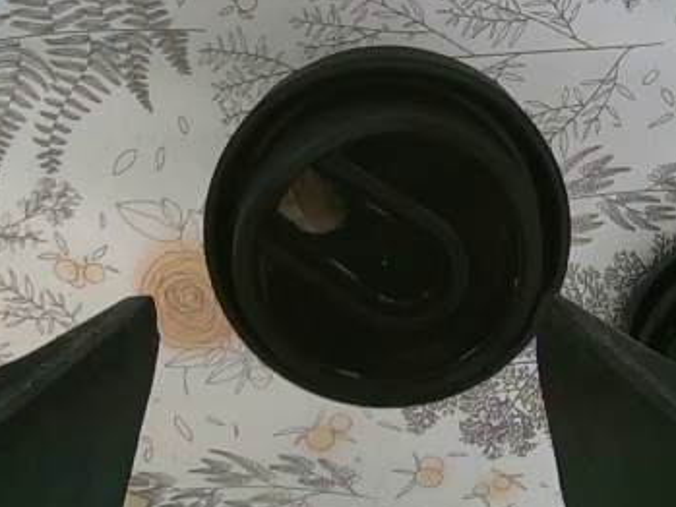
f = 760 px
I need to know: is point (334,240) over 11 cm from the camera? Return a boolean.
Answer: True
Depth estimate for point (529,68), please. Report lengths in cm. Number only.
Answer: 26.0
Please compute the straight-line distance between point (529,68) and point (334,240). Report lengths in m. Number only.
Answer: 0.125
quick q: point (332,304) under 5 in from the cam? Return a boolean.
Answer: False
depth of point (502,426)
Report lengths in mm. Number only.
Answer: 307
